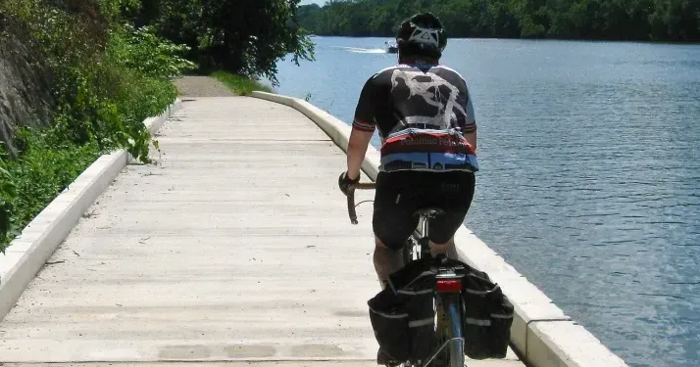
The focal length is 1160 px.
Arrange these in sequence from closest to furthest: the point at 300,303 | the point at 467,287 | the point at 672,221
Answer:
the point at 467,287 → the point at 300,303 → the point at 672,221

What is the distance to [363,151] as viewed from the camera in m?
5.37

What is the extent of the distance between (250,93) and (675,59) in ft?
174

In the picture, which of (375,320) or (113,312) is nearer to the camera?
(375,320)

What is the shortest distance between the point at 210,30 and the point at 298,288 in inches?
1610

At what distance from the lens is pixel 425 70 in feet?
17.1

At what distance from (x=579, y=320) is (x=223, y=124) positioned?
10.8 meters

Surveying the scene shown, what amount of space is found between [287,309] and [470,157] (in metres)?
2.80

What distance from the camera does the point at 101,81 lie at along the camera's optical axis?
52.8ft

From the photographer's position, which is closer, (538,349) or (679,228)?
(538,349)

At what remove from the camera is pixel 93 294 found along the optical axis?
25.6ft

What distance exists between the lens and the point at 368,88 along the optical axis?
16.9 feet

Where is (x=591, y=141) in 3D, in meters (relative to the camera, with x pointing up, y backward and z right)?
(1.03, -28.74, 5.90)

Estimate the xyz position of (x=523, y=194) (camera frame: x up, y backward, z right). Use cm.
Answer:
(-18, -1990, 293)

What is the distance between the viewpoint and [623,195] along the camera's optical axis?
19822mm

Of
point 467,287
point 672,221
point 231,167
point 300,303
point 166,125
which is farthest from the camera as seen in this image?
point 166,125

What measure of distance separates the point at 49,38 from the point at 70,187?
4.47 meters

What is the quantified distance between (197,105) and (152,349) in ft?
68.9

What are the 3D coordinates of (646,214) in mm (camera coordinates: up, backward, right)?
(-470, -17771, 4461)

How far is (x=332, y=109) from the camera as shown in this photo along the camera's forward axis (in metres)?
40.5

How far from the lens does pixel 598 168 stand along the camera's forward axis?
23319mm

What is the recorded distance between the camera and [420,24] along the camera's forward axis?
5335 mm
